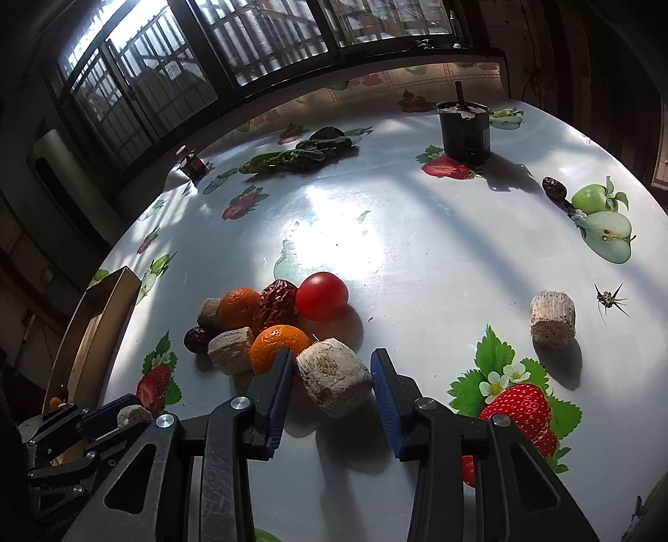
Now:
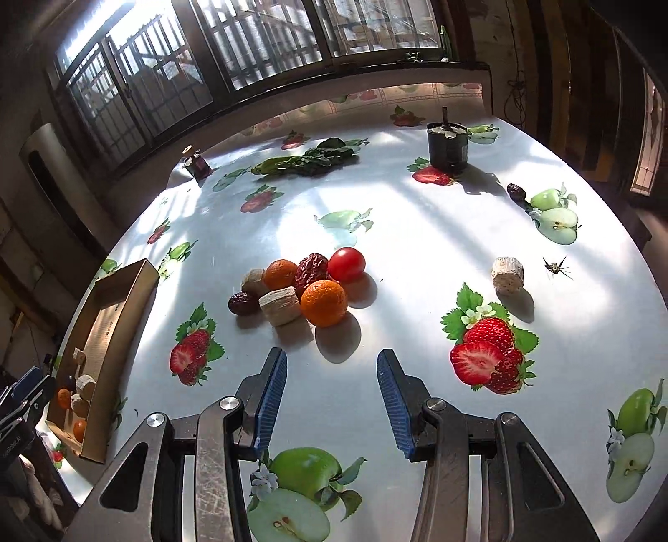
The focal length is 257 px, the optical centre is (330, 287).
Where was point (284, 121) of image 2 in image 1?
[282, 113]
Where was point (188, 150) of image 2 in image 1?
[182, 150]
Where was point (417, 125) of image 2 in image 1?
[428, 110]
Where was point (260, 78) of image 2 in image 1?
[265, 73]
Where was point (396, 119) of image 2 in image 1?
[405, 105]
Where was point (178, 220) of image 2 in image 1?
[167, 227]
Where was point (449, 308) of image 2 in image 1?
[463, 370]
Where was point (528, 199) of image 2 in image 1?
[569, 198]
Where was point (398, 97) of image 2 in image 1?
[406, 81]
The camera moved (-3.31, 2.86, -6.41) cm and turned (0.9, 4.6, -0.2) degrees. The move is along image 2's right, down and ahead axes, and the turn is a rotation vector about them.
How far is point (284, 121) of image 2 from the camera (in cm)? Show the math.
Same point in image 1: (282, 113)
Lens distortion: too large to triangulate
Estimated depth ≈ 55.0 cm
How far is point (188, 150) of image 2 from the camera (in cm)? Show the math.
Same point in image 1: (182, 150)
Lens distortion: too large to triangulate
Estimated depth ≈ 54.4 cm
